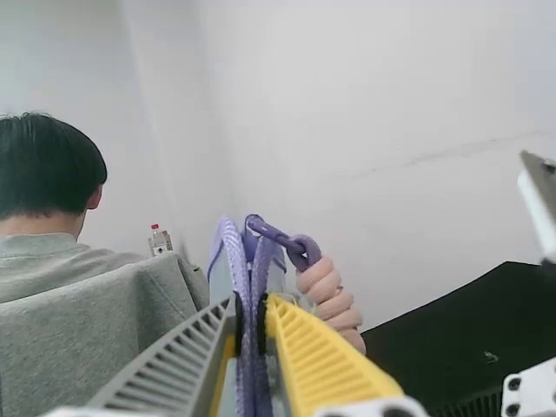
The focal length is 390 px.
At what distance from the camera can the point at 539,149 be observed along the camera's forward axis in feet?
2.166

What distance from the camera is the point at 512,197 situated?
0.721 m

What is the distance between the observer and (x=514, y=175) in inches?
27.73

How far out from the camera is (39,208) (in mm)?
593

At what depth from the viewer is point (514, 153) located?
69.3 centimetres
